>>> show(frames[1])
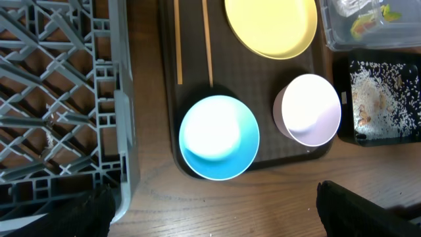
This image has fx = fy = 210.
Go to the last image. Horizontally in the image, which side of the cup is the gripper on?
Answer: left
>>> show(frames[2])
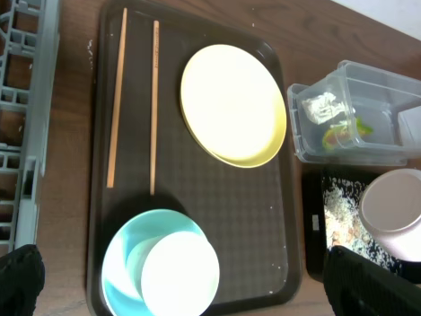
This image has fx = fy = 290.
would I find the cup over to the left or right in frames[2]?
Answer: right
